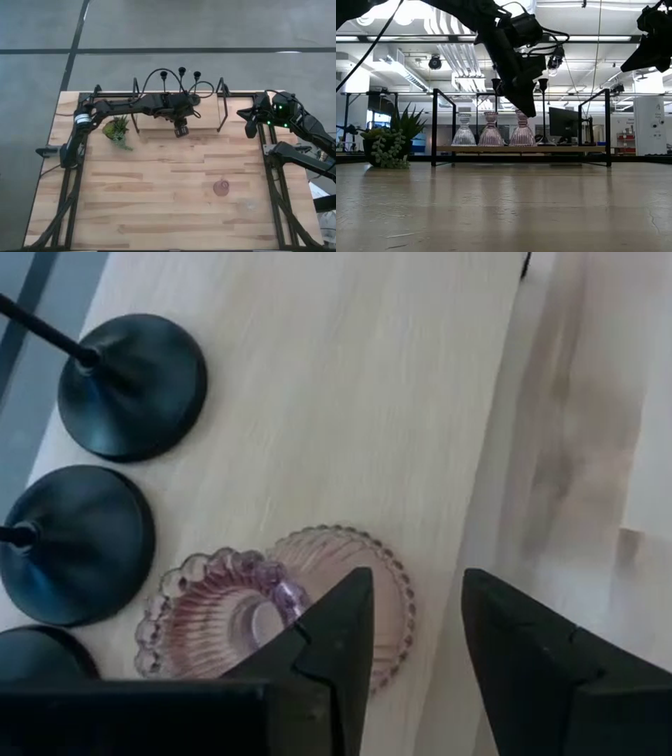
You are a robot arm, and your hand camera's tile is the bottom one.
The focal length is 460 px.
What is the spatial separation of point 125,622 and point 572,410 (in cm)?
22.5

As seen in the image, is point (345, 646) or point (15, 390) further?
point (15, 390)

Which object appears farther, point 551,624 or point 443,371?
point 443,371

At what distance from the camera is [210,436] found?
0.206 metres

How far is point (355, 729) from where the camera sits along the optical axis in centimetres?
8.1

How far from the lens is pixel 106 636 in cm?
19.9

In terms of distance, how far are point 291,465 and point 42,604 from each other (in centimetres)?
11.5

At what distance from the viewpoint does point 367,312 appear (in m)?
0.201

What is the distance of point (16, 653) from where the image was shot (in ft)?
0.634

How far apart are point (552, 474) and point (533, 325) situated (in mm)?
80

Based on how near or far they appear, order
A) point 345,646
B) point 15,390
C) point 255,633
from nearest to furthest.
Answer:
point 345,646 → point 255,633 → point 15,390

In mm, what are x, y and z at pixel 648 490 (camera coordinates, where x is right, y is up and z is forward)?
(147, 6, 202)

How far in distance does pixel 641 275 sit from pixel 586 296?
0.097 feet

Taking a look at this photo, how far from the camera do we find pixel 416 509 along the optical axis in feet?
0.592

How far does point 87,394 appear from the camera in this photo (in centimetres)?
20.0

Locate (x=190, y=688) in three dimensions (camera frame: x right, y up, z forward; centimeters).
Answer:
(-1.1, -1.4, 3.7)

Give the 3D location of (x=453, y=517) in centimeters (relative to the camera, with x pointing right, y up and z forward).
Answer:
(4.6, -0.5, 17.6)

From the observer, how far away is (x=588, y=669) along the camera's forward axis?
2.27 inches

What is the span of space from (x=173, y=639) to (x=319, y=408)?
0.108 metres

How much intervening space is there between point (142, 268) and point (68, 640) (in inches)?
6.88

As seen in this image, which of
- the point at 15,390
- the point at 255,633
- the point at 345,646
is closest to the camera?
the point at 345,646

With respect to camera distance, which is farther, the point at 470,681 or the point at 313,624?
the point at 470,681

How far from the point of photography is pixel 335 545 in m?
0.180
